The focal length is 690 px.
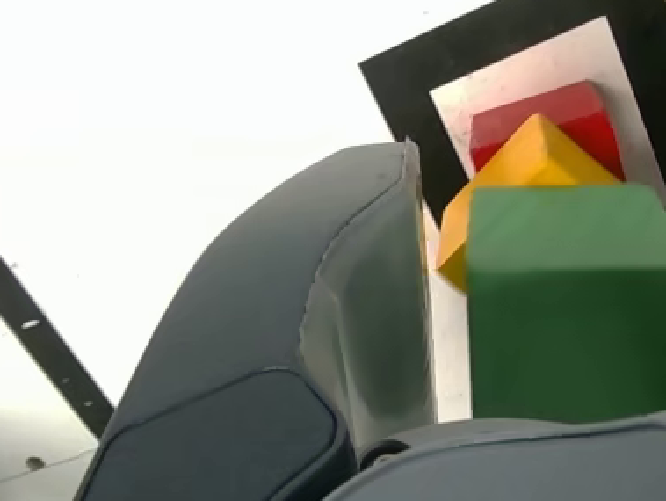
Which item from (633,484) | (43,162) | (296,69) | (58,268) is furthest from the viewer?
(58,268)

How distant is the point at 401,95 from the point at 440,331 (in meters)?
0.095

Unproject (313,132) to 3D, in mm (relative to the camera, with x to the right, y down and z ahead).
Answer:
(-6, -42, 243)

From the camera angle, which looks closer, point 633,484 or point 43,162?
point 633,484

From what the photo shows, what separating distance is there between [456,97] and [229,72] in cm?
7.9

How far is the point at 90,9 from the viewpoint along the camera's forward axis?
240 mm

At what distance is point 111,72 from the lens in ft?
0.817

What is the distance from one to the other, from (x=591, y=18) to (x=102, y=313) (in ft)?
0.731

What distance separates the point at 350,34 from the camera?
224mm

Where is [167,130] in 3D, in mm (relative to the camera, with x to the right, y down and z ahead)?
(-59, -44, 255)

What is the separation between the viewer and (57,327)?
12.11 inches

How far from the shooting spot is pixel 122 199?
27.2cm

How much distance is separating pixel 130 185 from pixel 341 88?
3.60 inches

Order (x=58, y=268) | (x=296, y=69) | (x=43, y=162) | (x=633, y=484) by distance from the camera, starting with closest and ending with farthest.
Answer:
1. (x=633, y=484)
2. (x=296, y=69)
3. (x=43, y=162)
4. (x=58, y=268)

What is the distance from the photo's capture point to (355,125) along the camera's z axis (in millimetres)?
238

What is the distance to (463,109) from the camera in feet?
0.746

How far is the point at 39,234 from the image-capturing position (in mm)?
287

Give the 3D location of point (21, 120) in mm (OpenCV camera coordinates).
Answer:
(-115, -49, 266)

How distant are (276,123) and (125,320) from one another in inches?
4.43

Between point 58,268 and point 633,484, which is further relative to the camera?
point 58,268

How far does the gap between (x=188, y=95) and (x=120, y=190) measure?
0.049m

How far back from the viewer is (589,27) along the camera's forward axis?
206 millimetres
